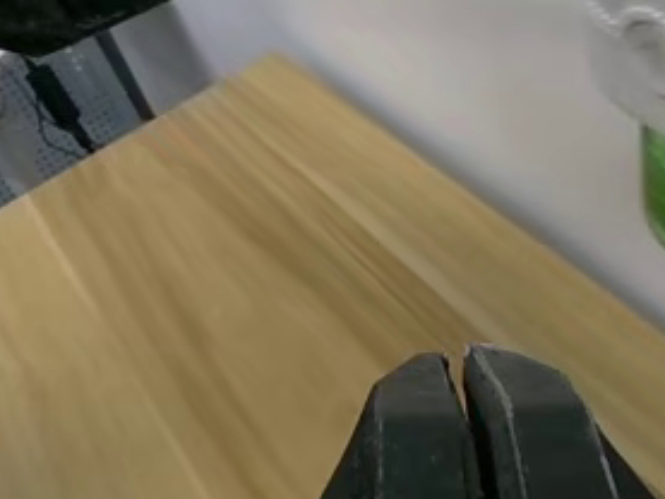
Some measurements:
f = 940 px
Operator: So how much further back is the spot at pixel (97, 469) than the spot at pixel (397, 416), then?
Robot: 37.3 centimeters.
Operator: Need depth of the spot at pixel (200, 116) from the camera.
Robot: 65.1 centimeters.
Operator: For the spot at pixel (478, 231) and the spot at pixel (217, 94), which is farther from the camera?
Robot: The spot at pixel (217, 94).
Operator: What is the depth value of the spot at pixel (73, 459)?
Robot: 46.0 centimeters.
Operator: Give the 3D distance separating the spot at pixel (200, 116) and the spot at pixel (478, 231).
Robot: 24.9 centimeters.
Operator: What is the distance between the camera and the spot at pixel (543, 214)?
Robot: 44.8 centimeters.
